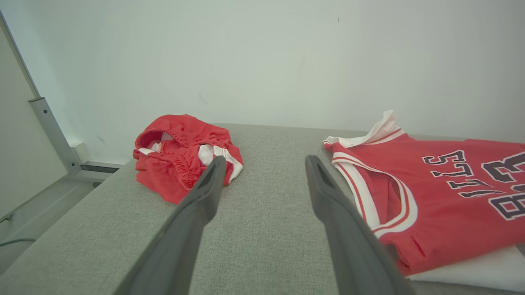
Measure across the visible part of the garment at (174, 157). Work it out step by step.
Physical span ≈ 15.5 cm
Opposite edges: (139, 171), (229, 137)
Apparent span = √((229 - 139)² + (171 - 137)²) = 96 px
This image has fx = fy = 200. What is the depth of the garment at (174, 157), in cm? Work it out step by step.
Depth = focal length × physical span / apparent span = 200 × 15.5 / 96 = 32.3 cm
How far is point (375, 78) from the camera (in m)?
0.560
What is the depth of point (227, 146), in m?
0.323
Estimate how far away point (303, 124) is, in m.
0.654
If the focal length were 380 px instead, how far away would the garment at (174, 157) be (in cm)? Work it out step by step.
Depth = focal length × physical span / apparent span = 380 × 15.5 / 96 = 61.4 cm
